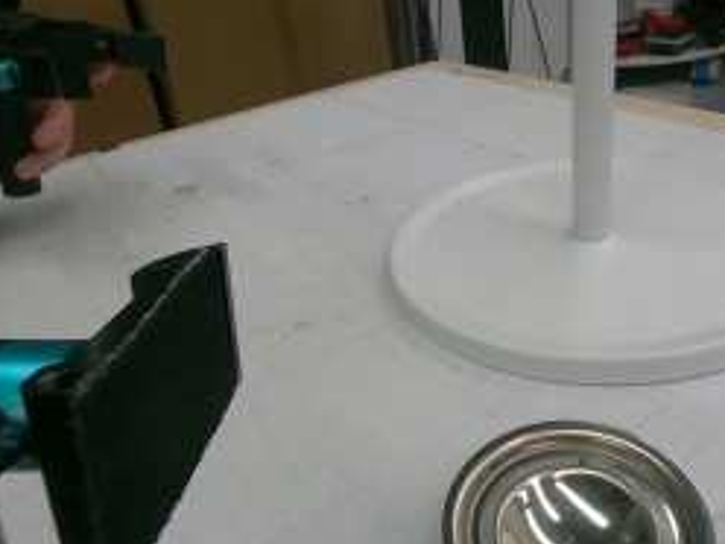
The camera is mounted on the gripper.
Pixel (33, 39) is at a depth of 40.3 cm.
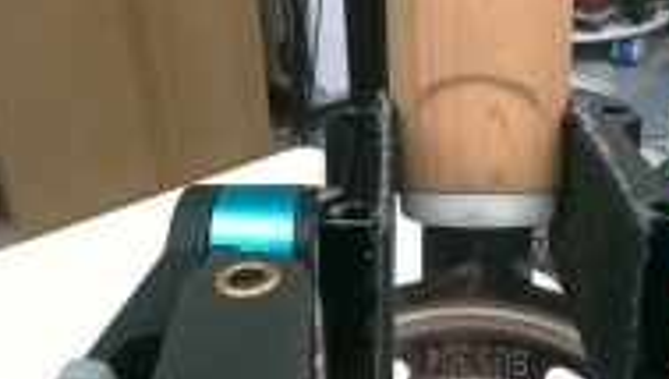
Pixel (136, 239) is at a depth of 71.3 cm.
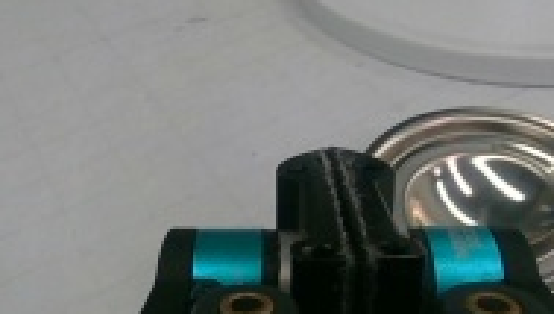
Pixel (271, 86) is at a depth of 24.4 cm.
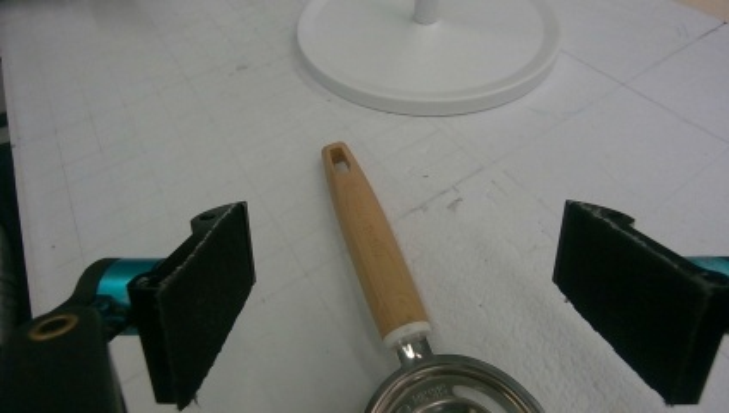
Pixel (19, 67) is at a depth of 30.8 cm.
